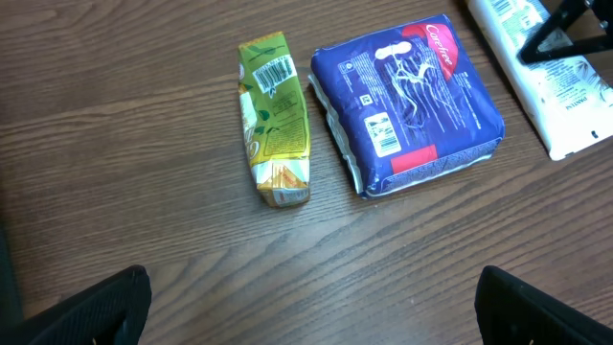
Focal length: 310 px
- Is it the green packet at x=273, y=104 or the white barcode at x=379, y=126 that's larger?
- the green packet
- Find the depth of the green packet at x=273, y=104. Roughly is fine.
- approx. 9 inches
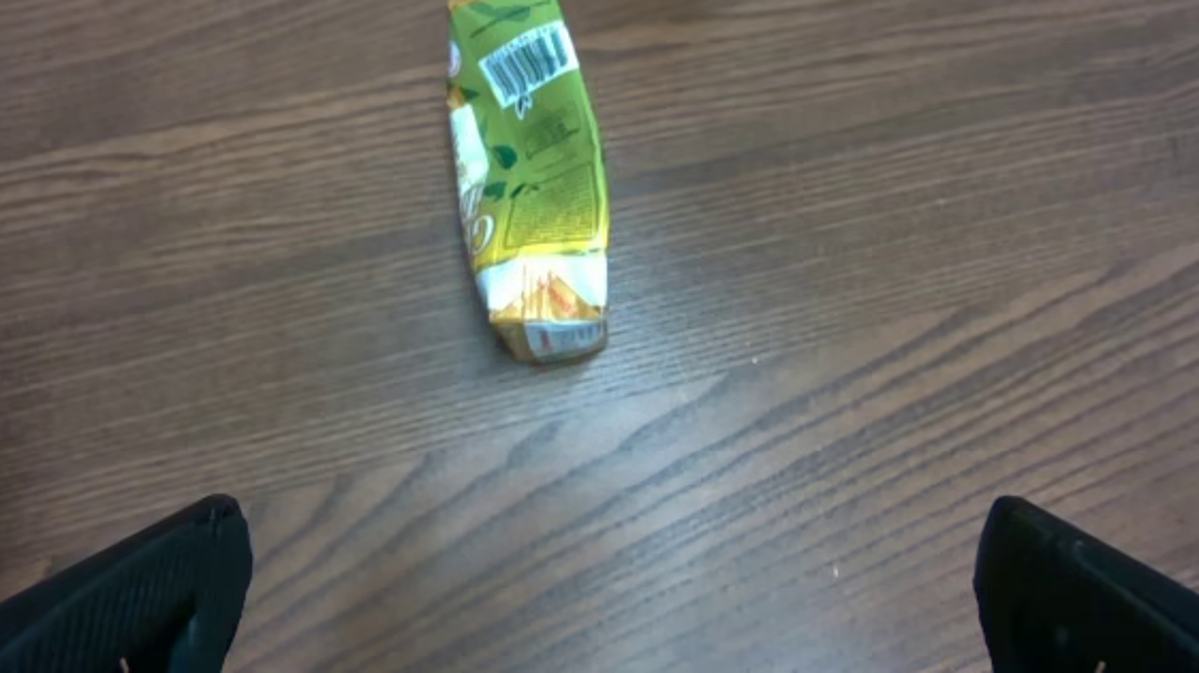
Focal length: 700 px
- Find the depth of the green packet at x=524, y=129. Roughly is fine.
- approx. 9 inches
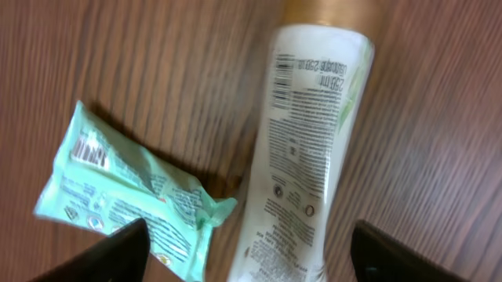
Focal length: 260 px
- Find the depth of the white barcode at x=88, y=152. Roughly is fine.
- approx. 7 inches
